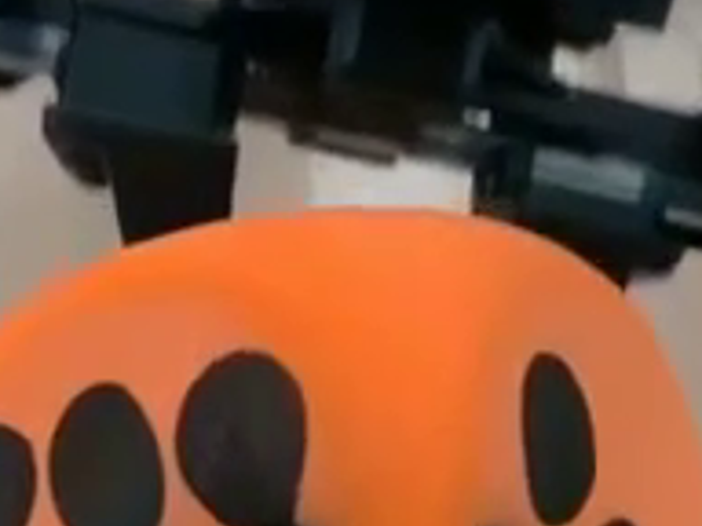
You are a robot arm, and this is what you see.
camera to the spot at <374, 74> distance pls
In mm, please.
The spot at <374, 74> sits 179 mm from the camera.
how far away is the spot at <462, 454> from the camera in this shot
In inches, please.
From where the picture was taken, the spot at <462, 454> is about 4 in away.
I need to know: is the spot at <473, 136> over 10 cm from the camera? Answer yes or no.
Yes.
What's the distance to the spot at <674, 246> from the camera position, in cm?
The spot at <674, 246> has a depth from the camera of 19 cm.
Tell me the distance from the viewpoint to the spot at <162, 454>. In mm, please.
Measured from the camera, the spot at <162, 454> is 114 mm away.
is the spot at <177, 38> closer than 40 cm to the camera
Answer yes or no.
Yes.
